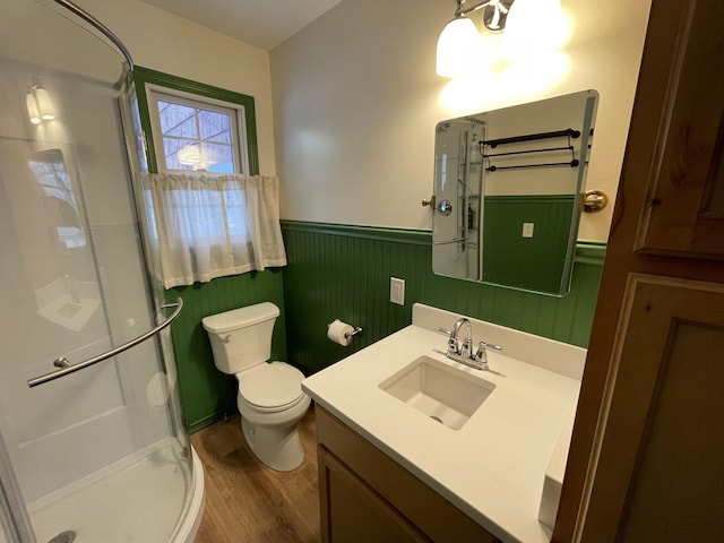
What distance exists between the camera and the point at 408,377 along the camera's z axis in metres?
1.14

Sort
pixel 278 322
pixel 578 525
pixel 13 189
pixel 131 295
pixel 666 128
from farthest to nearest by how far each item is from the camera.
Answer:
pixel 278 322, pixel 131 295, pixel 13 189, pixel 578 525, pixel 666 128

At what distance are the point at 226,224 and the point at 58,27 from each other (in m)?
0.99

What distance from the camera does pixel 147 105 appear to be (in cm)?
156

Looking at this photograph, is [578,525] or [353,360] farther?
[353,360]

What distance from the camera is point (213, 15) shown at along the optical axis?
1551 millimetres

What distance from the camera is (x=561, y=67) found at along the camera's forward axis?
91 centimetres

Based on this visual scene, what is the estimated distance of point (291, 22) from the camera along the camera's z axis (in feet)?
5.32

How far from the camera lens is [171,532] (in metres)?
1.21

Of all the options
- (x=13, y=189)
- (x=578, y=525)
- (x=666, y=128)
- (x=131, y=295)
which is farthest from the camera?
(x=131, y=295)

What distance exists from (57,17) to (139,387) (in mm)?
1592

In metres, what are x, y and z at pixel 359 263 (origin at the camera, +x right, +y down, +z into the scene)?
(-0.02, -0.05, 1.64)

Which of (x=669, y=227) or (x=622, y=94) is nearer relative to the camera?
(x=669, y=227)

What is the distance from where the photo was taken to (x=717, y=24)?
0.32 meters

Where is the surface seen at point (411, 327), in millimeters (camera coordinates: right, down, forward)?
(227, 258, 1402)

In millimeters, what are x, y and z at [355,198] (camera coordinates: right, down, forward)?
(-33, -382, 1593)

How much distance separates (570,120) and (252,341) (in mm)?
1822

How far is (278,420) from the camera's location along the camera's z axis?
1548 mm

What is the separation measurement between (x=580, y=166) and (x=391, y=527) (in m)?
1.17

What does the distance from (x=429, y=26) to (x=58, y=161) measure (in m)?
1.56

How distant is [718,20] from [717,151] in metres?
0.13

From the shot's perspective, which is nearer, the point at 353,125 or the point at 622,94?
the point at 622,94

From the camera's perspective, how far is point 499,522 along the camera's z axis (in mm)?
588
